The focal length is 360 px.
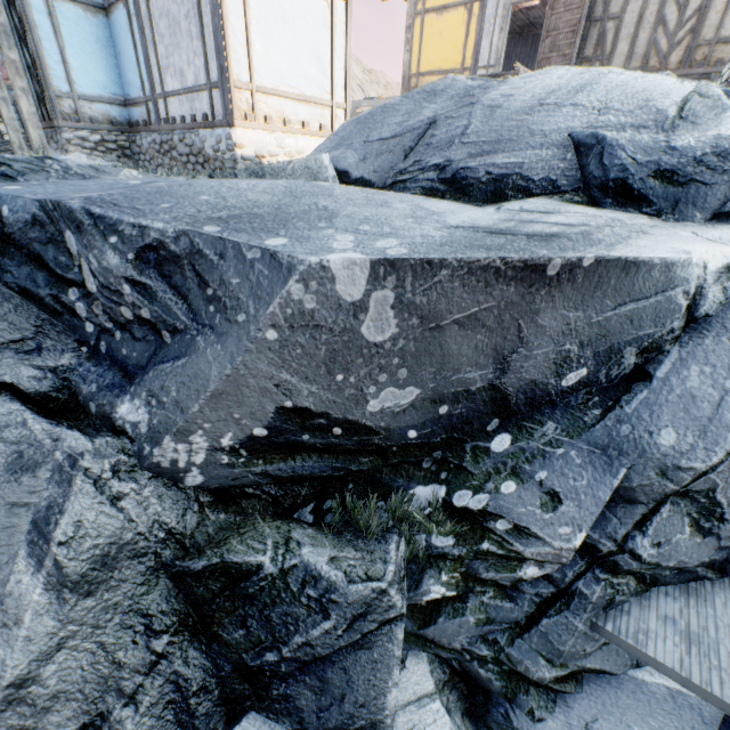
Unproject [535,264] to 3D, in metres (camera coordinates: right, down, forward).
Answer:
(1.03, -0.61, 2.21)

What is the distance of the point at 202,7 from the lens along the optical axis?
614cm

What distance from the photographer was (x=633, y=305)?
2.58 meters

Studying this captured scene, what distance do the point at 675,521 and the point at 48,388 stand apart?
4802mm

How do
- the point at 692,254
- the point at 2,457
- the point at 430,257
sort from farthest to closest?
the point at 692,254, the point at 2,457, the point at 430,257

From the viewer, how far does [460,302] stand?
2.30 meters

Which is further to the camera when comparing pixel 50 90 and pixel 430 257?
pixel 50 90

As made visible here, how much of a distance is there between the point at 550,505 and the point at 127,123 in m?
12.3

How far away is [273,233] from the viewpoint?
2.19 metres

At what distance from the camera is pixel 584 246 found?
2422 millimetres

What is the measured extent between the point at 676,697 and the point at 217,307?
18.1 feet

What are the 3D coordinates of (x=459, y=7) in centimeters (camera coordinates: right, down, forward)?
(312, -1187, 1212)

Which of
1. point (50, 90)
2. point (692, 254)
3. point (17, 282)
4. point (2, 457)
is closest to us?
point (2, 457)

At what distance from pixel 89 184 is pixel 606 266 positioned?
12.0ft

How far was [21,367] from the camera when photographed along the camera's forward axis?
240 cm

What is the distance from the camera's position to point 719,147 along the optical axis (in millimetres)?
3160

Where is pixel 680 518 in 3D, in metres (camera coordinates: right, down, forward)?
(2.56, 1.25, 2.96)

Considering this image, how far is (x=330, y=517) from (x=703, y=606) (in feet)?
11.7

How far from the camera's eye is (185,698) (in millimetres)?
2664

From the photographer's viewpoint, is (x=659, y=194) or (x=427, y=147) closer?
(x=659, y=194)

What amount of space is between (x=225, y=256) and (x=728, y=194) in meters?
4.26

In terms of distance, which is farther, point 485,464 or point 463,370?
point 485,464

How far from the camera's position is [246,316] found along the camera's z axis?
2117mm
